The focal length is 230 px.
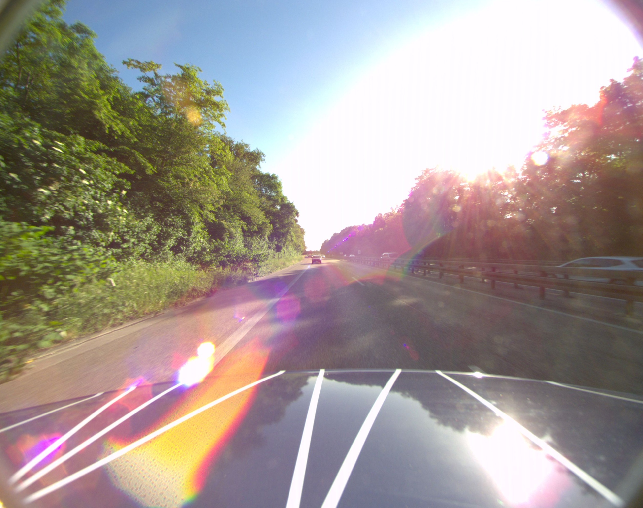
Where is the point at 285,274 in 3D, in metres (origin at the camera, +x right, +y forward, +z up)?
(-3.17, 19.45, -1.56)

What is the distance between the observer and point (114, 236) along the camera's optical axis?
9.12 meters

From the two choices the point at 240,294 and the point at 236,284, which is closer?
the point at 240,294

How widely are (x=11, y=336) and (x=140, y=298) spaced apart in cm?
256

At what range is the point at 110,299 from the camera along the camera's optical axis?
5762 mm

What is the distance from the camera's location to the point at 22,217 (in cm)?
597

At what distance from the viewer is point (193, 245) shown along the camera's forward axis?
46.7 feet

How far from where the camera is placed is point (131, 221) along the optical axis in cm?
966

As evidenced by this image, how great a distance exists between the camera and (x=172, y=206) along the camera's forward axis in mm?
12478

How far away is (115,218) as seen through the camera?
7957 mm

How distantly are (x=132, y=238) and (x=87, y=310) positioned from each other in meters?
6.34

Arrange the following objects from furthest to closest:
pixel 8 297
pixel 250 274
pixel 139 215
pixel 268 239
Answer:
1. pixel 268 239
2. pixel 250 274
3. pixel 139 215
4. pixel 8 297

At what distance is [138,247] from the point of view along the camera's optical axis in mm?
10020

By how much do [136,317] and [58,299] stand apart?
156 cm

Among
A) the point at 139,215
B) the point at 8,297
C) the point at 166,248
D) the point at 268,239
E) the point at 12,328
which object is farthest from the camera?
the point at 268,239

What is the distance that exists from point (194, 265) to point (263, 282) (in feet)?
14.5

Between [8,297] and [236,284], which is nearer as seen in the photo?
[8,297]

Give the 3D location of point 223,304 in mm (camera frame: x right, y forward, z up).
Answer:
(-3607, 8190, -1745)

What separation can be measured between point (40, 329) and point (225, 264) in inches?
415

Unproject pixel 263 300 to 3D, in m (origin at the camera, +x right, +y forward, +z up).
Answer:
(-2.25, 8.63, -1.69)

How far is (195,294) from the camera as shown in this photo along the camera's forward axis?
27.6ft

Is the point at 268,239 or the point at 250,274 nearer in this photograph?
the point at 250,274

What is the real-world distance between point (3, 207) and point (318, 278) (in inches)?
507
